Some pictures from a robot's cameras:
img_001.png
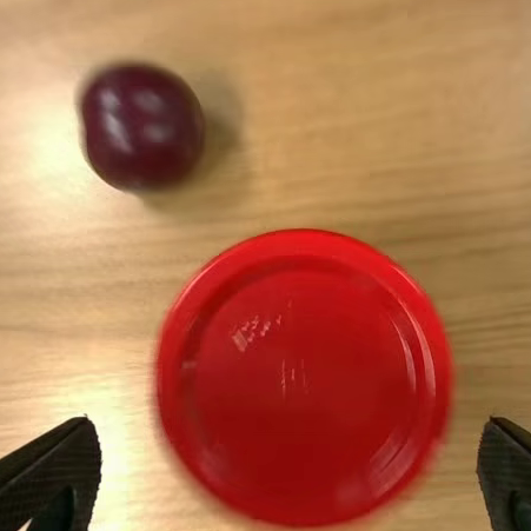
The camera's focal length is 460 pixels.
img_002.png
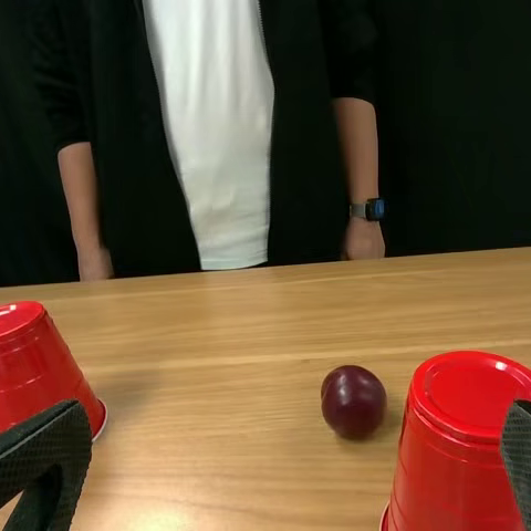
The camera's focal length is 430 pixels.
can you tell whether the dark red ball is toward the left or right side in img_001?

left

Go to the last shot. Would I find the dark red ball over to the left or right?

right

